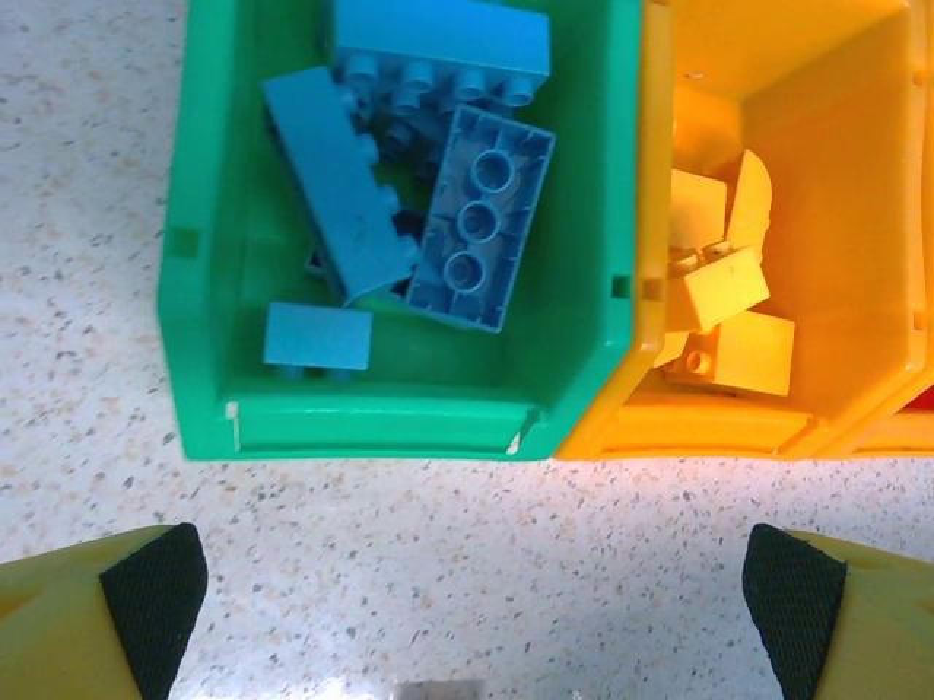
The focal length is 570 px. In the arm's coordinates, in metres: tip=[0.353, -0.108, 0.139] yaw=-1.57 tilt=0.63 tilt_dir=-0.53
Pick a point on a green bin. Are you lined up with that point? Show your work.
Green bin: at (394, 423)
Going straight down, the gripper lands at: (358, 459)
Error right in the picture ≈ 0.005 m
Error up in the picture ≈ 0.017 m
Picture right, in the arm's axes = (cos(yaw), sin(yaw)) = (cos(-1.57), sin(-1.57)) = (0.001, -1.000)
Picture up, in the arm's axes = (-sin(yaw), cos(yaw)) = (1.000, 0.001)
Move = error right × picture right + error up × picture up = 0.005 × (0.001, -1.000) + 0.017 × (1.000, 0.001) = (0.017, -0.005) m
New position = tip + move = (0.353, -0.108) + (0.017, -0.005) = (0.370, -0.113) m
Length of the move = √(0.017² + (-0.005)²) = 0.018 m
Lined up (within 0.02 m)? 0.018 < 0.02, so yes
